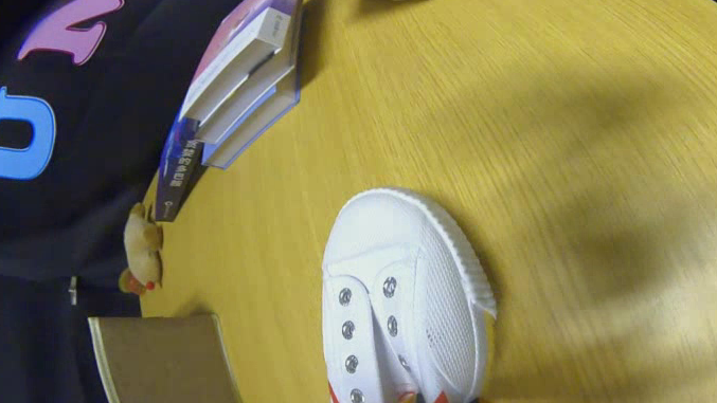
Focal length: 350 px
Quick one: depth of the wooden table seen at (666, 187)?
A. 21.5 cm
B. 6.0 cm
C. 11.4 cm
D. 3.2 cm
C.
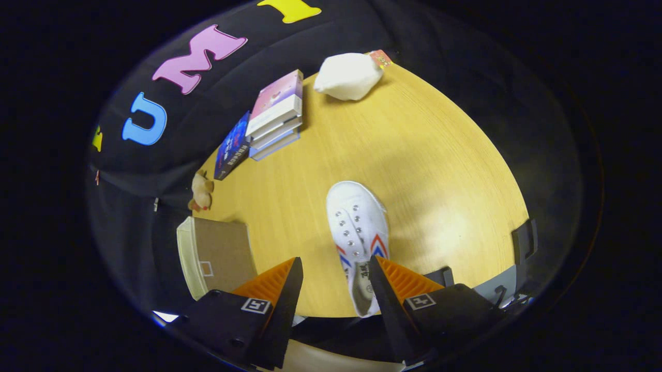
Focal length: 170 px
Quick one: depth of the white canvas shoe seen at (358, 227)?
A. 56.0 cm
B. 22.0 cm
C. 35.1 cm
B.
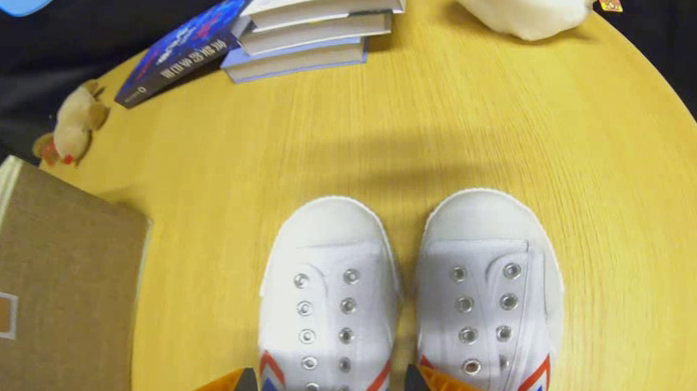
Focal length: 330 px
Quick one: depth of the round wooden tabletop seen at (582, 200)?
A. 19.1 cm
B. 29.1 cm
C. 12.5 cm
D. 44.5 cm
A.
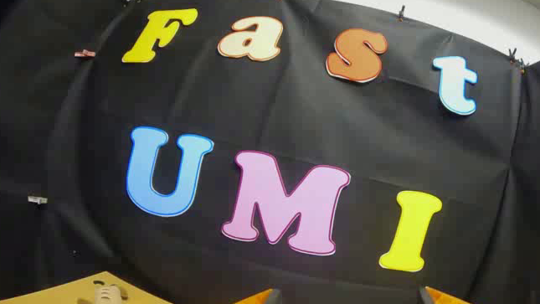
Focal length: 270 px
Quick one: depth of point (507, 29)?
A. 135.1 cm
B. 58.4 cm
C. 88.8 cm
C.
